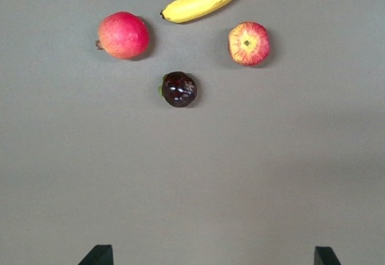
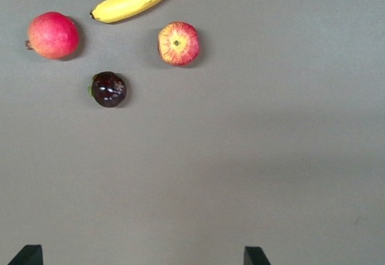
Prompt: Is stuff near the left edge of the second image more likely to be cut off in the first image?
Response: no

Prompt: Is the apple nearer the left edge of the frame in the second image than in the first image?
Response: yes

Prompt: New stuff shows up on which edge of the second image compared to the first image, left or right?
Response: right

